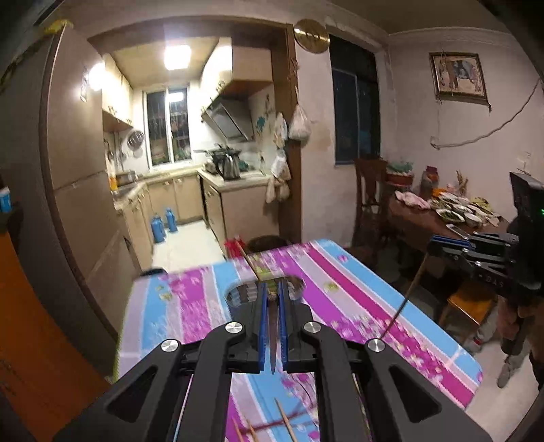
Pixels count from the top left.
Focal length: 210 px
**Question:** camera to the wooden chair at (370,200) distance pls
A) 1.1 m
B) 3.5 m
C) 2.0 m
D) 6.2 m
**Answer:** C

**Question:** Can you tell how much farther the camera is from the dark dining table at (418,218) than from the striped floral tablecloth at (343,292)?
A) 1.1 m
B) 1.8 m
C) 0.4 m
D) 0.7 m
**Answer:** C

**Question:** From this vantage point, how far off is point (182,100)?
A) 1.4 m
B) 5.4 m
C) 2.7 m
**Answer:** C

**Question:** Distance of point (221,259) from the lens?
A) 1.1 m
B) 0.5 m
C) 2.1 m
**Answer:** C

**Question:** Looking at this photo, would you say point (166,65) is nearer to the camera than point (434,302)?
A) No
B) Yes
**Answer:** A

**Question:** Give me the depth of point (239,400).
A) 0.6 m
B) 0.3 m
C) 1.4 m
**Answer:** B

**Question:** What distance is there between the striped floral tablecloth at (343,292) and the wooden chair at (370,200)?
A) 0.9 m
B) 0.5 m
C) 1.7 m
**Answer:** C

